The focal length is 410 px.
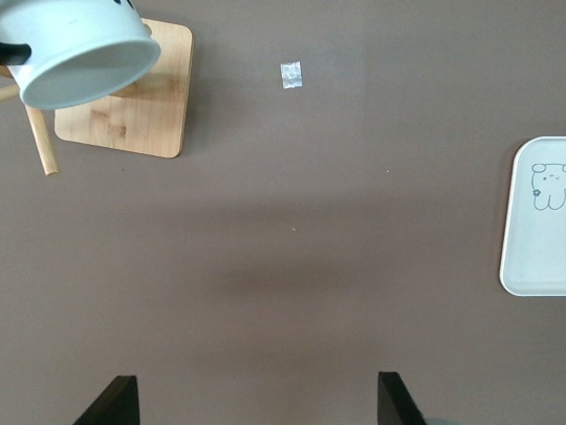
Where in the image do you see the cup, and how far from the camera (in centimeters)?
(73, 36), 23.9 centimeters

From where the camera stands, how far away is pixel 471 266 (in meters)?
0.560

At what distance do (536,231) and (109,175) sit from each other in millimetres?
581

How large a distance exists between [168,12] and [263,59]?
0.419 ft

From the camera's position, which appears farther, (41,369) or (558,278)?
(41,369)

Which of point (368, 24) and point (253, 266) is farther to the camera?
point (253, 266)

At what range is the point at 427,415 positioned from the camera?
23.93 inches

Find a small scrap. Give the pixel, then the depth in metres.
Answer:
[292, 75], 0.514 metres

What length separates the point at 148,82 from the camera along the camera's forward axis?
1.680 feet

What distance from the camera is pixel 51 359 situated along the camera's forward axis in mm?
596

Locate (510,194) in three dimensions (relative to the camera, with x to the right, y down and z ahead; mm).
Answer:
(304, -24, 537)

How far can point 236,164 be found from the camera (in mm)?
536

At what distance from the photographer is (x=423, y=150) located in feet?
1.739

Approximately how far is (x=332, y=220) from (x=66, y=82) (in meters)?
0.351

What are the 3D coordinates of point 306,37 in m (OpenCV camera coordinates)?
(0.029, -0.214, 0.505)

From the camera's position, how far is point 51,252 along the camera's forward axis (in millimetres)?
563

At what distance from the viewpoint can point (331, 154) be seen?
1.748 feet

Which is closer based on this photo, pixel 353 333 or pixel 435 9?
pixel 435 9

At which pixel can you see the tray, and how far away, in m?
(565, 245), 0.551 m

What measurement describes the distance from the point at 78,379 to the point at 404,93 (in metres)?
0.619
